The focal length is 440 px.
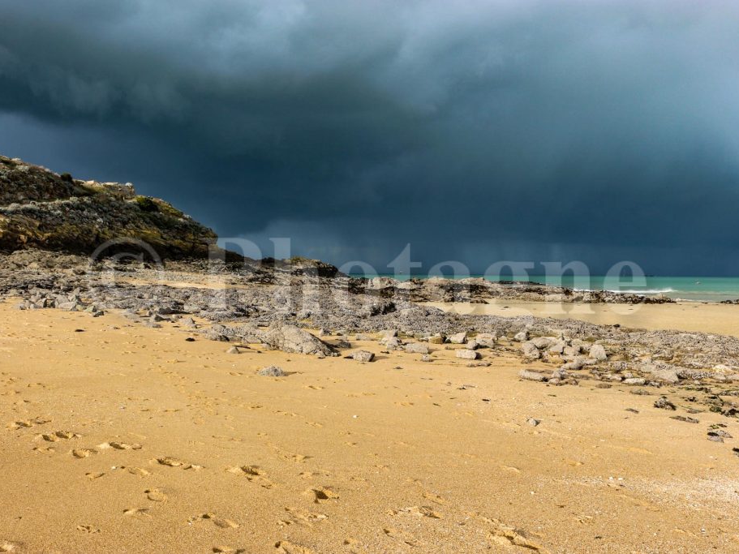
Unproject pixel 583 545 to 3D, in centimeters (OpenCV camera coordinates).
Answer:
(163, 205, 327)

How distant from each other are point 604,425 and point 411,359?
16.7ft

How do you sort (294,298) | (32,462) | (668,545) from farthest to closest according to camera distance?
(294,298)
(32,462)
(668,545)

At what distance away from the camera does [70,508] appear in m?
3.42

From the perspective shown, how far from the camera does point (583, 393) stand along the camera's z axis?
7876 millimetres

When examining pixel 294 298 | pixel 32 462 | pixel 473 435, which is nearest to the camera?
pixel 32 462

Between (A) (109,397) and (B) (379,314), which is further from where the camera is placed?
(B) (379,314)

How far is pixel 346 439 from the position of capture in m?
5.29

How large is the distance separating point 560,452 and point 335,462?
2744 millimetres

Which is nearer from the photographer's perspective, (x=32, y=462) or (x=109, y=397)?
(x=32, y=462)

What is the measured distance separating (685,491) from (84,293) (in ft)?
69.8

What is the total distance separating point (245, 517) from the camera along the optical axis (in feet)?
11.3

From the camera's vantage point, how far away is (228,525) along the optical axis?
3320 mm

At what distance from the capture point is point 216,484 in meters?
3.94

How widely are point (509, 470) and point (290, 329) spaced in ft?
24.6

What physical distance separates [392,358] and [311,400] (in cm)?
424

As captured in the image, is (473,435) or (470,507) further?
(473,435)

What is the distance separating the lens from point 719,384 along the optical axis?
923 cm

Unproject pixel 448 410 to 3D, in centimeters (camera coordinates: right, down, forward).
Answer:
(122, 206, 668)

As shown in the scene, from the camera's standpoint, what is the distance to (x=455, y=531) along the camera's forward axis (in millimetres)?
3392

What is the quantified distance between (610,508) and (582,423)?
254 centimetres

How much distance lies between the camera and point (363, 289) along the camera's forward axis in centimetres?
3423

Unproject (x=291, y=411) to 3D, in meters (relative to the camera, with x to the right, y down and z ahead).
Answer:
(-1.08, 1.89, 6.17)
